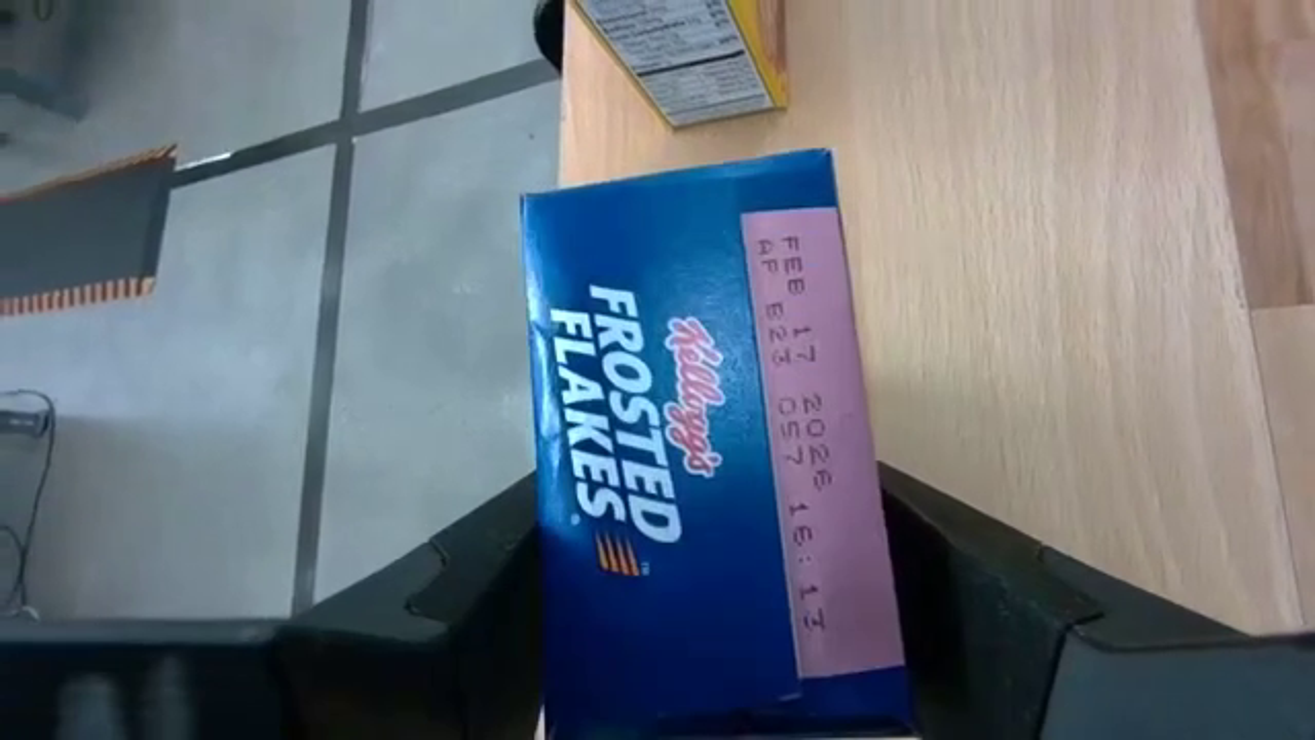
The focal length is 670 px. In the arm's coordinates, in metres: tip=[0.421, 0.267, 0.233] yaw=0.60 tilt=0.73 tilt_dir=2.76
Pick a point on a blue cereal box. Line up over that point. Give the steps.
Blue cereal box: pixel (724, 617)
Where the gripper would land: (723, 491)
Offset right in the image ~ 0.012 m
Offset up in the image ~ -0.017 m
Image right, in the arm's axes = (cos(yaw), sin(yaw)) = (cos(0.60), sin(0.60)) = (0.825, 0.565)
Image up, in the arm's axes = (-sin(yaw), cos(yaw)) = (-0.565, 0.825)
Move = offset right * image right + offset up * image up = 0.012 * (0.825, 0.565) + (-0.017) * (-0.565, 0.825) = (0.020, -0.007) m
New position = tip + move = (0.421, 0.267) + (0.020, -0.007) = (0.441, 0.260) m
Distance to move = sqrt(0.020**2 + (-0.007)**2) = 0.021 m
Lined up already (within 0.02 m)? 0.021 >= 0.02, so no
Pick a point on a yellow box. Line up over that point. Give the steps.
Yellow box: pixel (695, 48)
Where the gripper would land: (723, 491)
Offset right in the image ~ -0.022 m
Offset up in the image ~ 0.126 m
Image right, in the arm's axes = (cos(yaw), sin(yaw)) = (cos(0.60), sin(0.60)) = (0.825, 0.565)
Image up, in the arm's axes = (-sin(yaw), cos(yaw)) = (-0.565, 0.825)
Move = offset right * image right + offset up * image up = -0.022 * (0.825, 0.565) + 0.126 * (-0.565, 0.825) = (-0.089, 0.092) m
New position = tip + move = (0.421, 0.267) + (-0.089, 0.092) = (0.332, 0.359) m
Distance to move = sqrt((-0.089)**2 + 0.092**2) = 0.128 m
Lined up already (within 0.02 m)? 0.128 >= 0.02, so no
